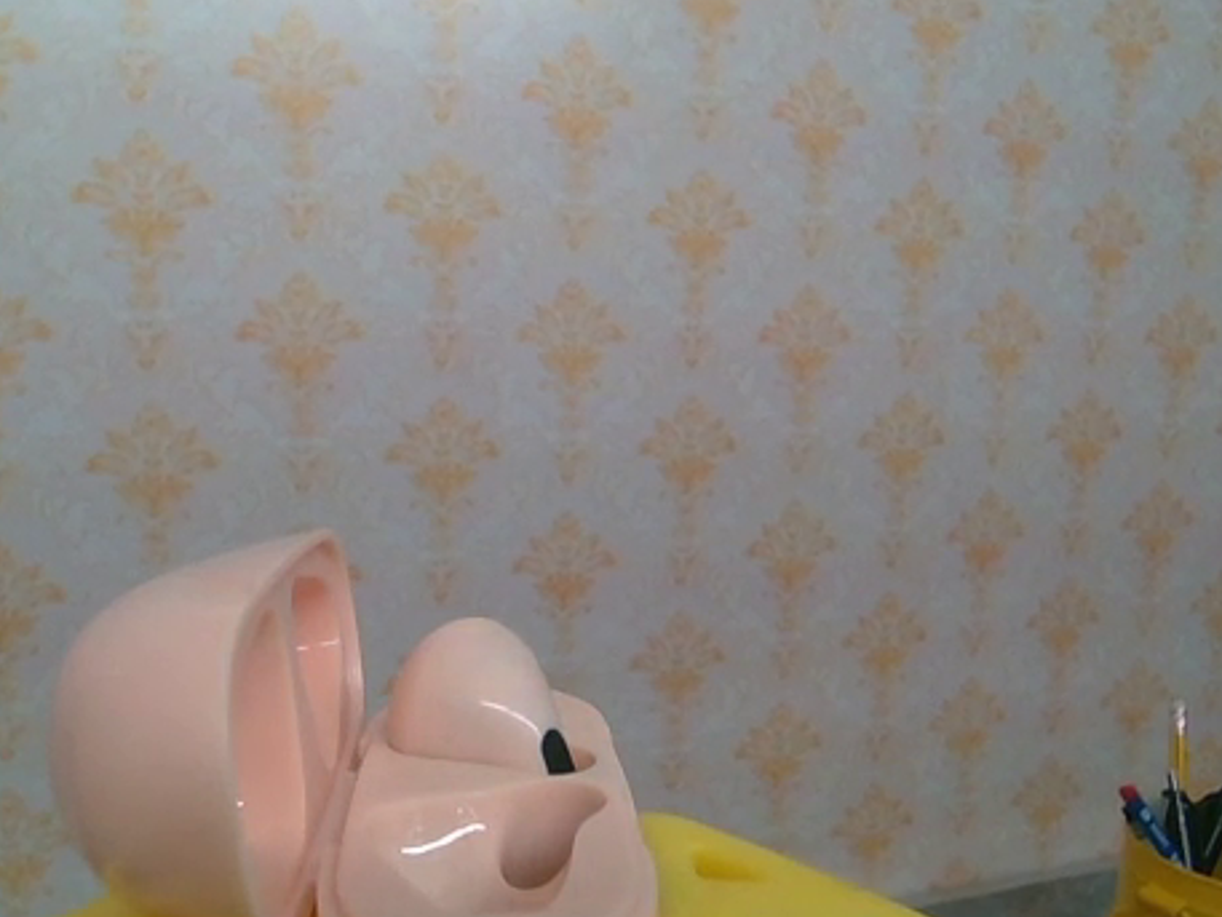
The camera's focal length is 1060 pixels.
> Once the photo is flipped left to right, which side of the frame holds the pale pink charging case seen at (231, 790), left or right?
right
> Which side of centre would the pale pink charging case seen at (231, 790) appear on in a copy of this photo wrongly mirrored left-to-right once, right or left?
right
